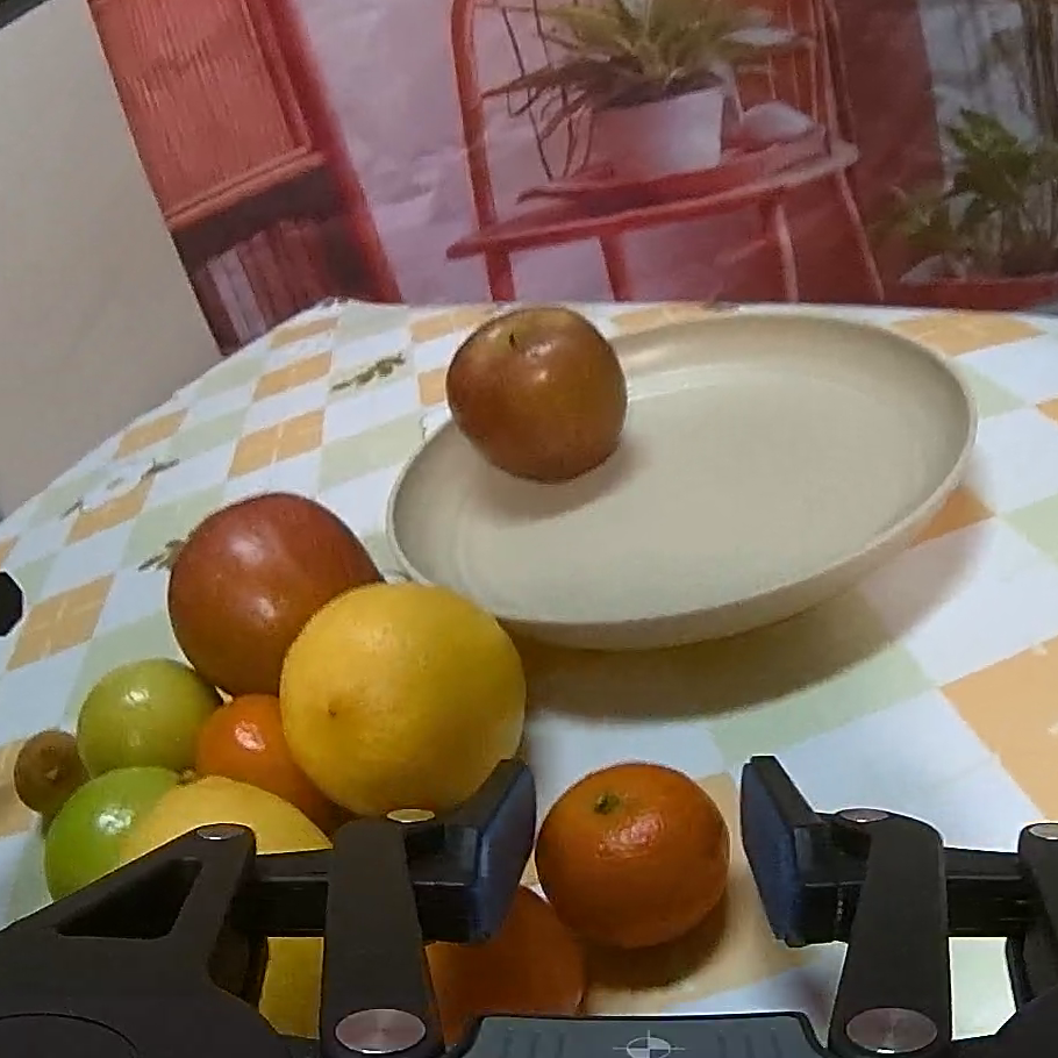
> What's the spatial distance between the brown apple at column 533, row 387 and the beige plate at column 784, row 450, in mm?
Approx. 90 millimetres.
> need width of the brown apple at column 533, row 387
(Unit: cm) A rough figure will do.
Approx. 6 centimetres.
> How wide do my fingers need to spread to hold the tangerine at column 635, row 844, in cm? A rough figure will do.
Approx. 4 centimetres.
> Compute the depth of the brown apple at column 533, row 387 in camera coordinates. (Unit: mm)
Approx. 286 millimetres.
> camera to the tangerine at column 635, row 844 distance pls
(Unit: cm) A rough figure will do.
Approx. 15 centimetres.
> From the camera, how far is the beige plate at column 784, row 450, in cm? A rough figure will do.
Approx. 30 centimetres.
